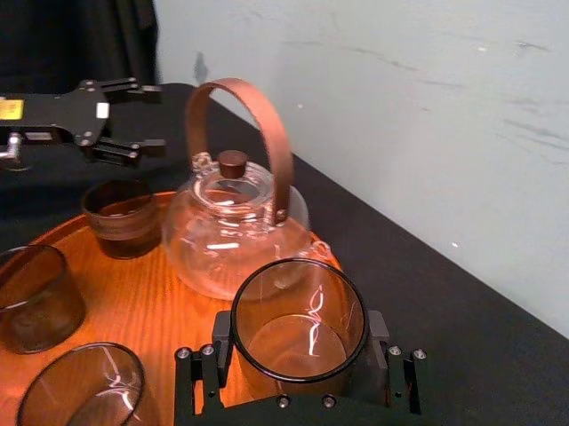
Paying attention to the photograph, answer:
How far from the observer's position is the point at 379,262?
38.7cm

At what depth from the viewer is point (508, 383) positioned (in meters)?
0.283

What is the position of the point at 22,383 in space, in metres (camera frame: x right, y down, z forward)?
(-0.197, 0.124, 0.259)

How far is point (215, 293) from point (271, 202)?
0.104 meters

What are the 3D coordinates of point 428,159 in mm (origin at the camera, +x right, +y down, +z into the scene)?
(156, -65, 382)

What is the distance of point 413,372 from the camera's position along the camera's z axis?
14.7cm

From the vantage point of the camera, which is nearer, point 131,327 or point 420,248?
point 131,327

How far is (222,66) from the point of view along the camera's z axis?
693mm

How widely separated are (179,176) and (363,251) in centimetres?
28.3

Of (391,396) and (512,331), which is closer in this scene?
(391,396)

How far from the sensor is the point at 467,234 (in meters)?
0.374

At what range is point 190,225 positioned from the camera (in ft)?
1.018

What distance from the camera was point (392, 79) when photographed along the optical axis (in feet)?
1.264

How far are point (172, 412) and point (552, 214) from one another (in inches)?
13.64

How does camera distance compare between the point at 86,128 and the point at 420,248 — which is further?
the point at 420,248

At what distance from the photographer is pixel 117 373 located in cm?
24.4

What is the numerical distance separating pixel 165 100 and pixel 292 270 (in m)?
0.664

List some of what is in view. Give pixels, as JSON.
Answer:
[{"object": "glass", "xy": [298, 319]}]
